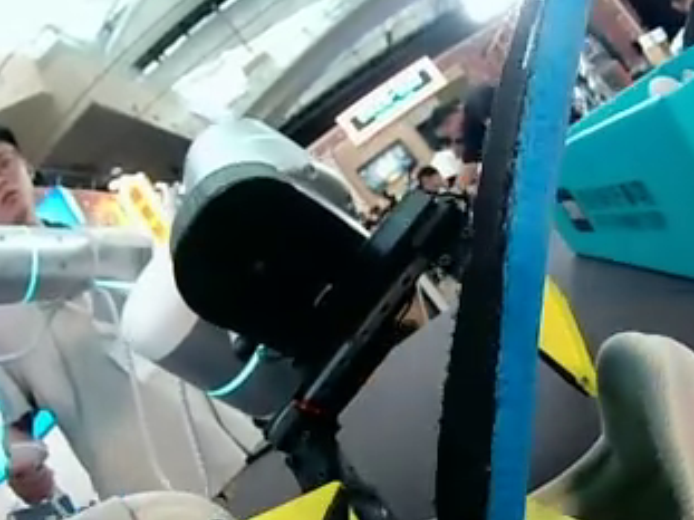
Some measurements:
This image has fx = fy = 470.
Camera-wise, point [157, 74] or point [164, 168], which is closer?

point [157, 74]

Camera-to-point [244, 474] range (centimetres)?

76.6

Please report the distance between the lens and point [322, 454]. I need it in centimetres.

18.4

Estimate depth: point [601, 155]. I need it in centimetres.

32.9

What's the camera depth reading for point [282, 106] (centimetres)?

713.9

